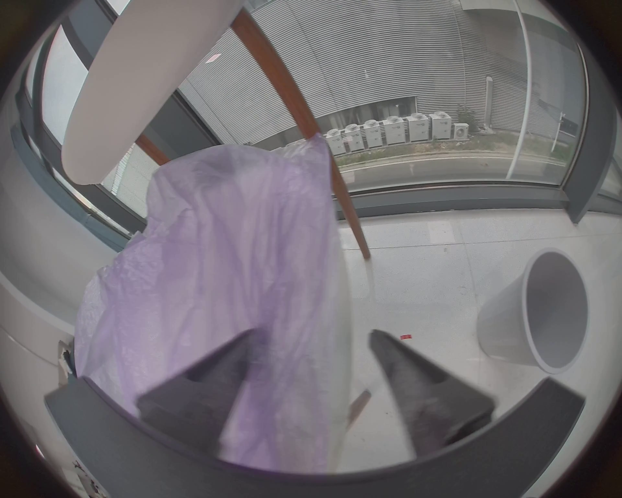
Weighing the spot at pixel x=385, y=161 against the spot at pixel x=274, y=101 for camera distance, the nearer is the spot at pixel x=274, y=101.
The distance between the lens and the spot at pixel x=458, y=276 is thirty-nine centimetres.
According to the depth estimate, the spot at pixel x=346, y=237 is sixty-one centimetres from the camera.
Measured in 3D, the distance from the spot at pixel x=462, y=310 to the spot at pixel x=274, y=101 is seventy-seven centimetres.
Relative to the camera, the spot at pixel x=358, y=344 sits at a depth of forty-two centimetres.
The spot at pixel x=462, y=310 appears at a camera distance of thirty-five centimetres.
